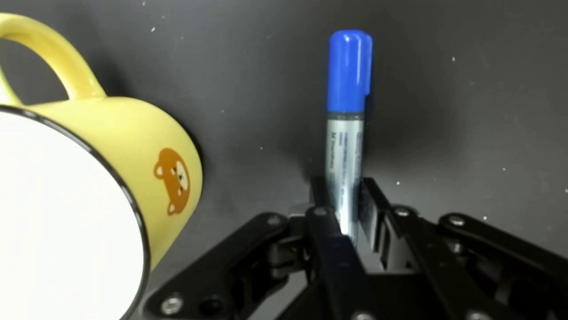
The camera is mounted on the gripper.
1. The mug located at (177, 134) from the surface at (525, 178), distance? Say it as you would aloud.
nineteen centimetres
2. The blue marker located at (346, 75): less than 8.3 centimetres from camera? (yes/no)
no
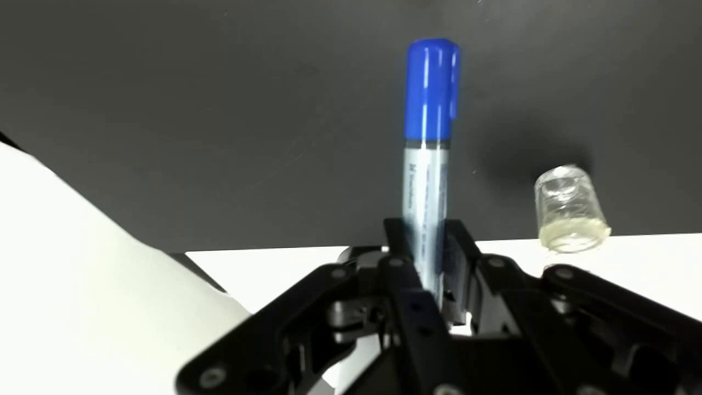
3. The marker located at (430, 93) from the surface at (138, 348), distance? Say it as you would aloud.
eighty-one centimetres
4. The surface at (234, 78): less than 50 centimetres from camera? (yes/no)
yes
